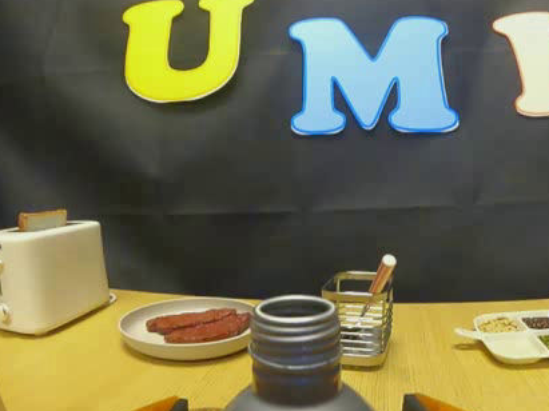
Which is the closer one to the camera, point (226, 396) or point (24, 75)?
point (226, 396)

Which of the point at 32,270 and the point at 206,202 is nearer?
the point at 32,270

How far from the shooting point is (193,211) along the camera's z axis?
886mm

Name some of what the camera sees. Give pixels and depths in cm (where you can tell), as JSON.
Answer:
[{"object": "white toaster", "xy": [46, 274], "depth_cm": 56.5}, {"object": "divided white dish", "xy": [536, 336], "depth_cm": 40.7}, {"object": "wire holder", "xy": [359, 318]}]

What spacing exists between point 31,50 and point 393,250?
109.3 centimetres

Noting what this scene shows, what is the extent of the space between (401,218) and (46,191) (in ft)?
2.74

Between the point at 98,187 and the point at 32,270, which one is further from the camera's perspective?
the point at 98,187

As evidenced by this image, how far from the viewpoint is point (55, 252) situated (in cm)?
59.3

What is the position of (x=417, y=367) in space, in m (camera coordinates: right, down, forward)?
(0.147, 0.191, 0.406)

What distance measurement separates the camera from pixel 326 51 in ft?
2.71

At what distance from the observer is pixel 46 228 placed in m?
0.64

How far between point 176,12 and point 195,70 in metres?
0.20

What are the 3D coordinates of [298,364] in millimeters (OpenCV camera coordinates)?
(6, 52, 117)

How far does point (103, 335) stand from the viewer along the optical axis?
0.54 m

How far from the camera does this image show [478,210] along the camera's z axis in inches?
28.55

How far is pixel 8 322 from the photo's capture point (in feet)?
1.74

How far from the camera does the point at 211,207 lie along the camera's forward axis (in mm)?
875

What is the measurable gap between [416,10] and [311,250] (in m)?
0.61
